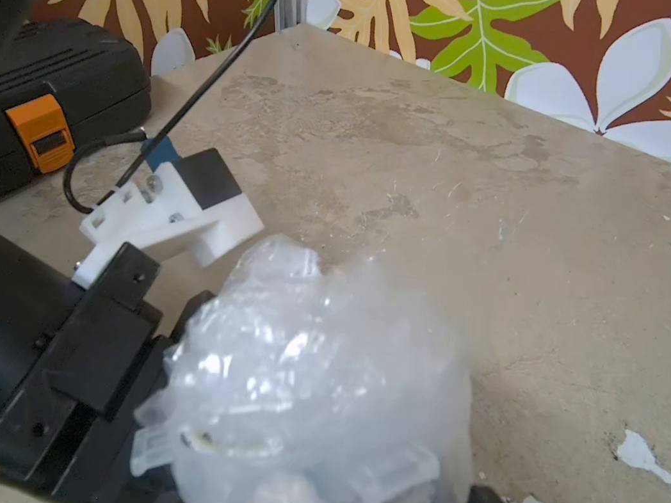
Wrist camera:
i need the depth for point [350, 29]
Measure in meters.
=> around 0.664 m
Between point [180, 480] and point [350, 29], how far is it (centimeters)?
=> around 67.5 cm
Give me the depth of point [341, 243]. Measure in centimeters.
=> around 33.6 cm
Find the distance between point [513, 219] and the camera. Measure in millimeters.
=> around 371 mm
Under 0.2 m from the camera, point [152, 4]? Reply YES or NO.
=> NO
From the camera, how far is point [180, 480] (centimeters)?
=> around 9.5 cm
